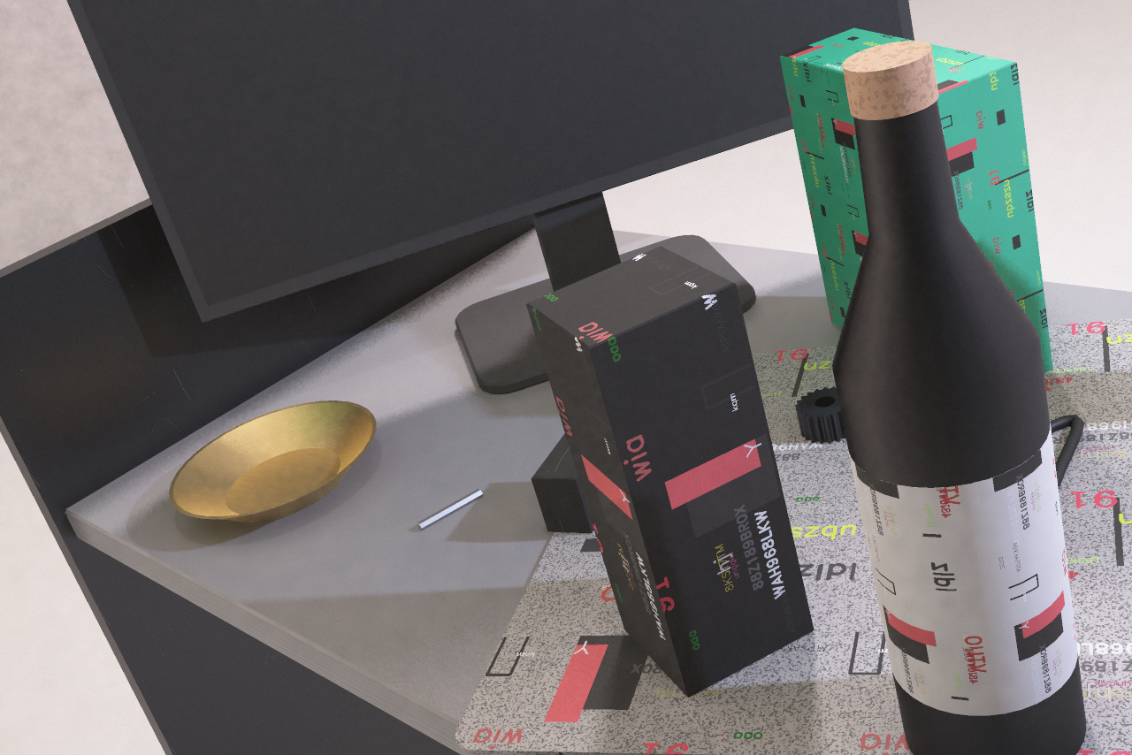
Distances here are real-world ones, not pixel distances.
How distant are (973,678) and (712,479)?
0.480 ft

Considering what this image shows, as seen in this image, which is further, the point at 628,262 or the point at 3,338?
the point at 3,338

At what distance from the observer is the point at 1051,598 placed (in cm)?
53.6

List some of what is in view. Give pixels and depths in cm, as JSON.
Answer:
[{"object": "bottle", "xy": [951, 446], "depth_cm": 49.6}, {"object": "monitor", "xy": [435, 131], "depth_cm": 100.6}]

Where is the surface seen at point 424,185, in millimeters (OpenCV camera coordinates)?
(-104, -142, 1020)

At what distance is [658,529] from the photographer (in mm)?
627

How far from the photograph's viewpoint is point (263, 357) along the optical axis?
1133 mm

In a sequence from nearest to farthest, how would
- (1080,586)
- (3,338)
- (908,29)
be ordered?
(1080,586), (3,338), (908,29)

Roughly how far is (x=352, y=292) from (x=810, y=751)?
0.68 m

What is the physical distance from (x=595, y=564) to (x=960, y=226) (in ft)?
1.18

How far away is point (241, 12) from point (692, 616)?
0.55 m

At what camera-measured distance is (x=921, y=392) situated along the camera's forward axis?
0.49 meters

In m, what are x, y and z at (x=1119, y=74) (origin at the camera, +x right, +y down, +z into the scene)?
(1.277, -0.699, 3.198)

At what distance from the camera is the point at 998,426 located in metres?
0.49

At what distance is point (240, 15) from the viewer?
94.7 cm

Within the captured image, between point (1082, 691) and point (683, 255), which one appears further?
point (683, 255)

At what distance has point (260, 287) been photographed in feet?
3.36

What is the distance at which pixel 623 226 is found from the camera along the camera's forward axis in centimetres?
316.6
